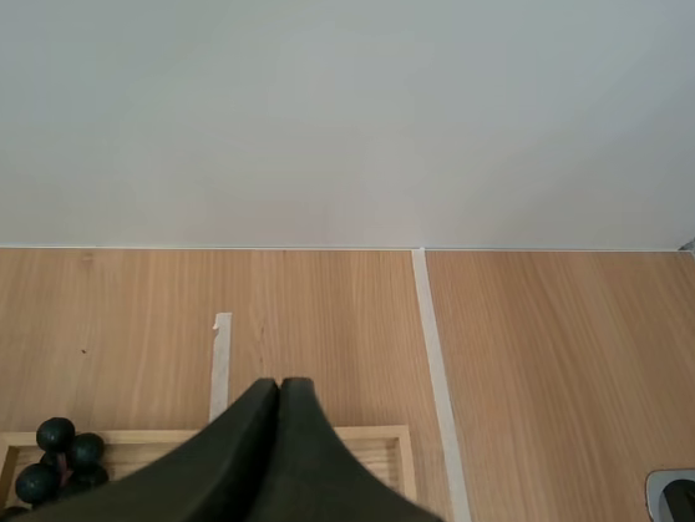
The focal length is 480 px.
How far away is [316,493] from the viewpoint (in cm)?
6.1

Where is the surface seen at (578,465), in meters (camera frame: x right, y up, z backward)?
(0.169, -0.150, -0.352)

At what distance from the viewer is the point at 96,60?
24.3 cm

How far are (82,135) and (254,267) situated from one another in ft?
0.54

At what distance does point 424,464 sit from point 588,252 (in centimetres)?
25.4

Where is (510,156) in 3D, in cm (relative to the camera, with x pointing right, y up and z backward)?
(11.1, 7.2, -33.3)

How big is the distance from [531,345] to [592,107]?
0.626ft

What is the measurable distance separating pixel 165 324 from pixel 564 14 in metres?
0.33

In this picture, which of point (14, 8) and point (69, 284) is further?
point (69, 284)

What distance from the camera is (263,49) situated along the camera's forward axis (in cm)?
24.5

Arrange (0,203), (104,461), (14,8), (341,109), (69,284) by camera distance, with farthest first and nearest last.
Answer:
(69,284), (0,203), (104,461), (341,109), (14,8)

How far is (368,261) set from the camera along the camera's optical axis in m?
0.42

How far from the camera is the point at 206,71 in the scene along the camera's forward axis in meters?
0.26

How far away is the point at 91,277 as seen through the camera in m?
0.38

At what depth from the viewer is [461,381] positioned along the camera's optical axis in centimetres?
37.4

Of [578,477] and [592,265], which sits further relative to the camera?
[592,265]

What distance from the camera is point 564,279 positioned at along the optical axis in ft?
1.42

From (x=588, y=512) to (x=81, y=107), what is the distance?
1.375ft

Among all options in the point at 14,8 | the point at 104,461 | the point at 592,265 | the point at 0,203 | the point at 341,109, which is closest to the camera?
the point at 14,8

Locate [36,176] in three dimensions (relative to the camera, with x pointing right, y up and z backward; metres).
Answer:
(-0.207, 0.057, -0.315)

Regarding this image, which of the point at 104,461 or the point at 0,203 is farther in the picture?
the point at 0,203

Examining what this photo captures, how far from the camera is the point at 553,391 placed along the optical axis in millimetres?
378

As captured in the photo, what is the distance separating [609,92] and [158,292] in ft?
1.12
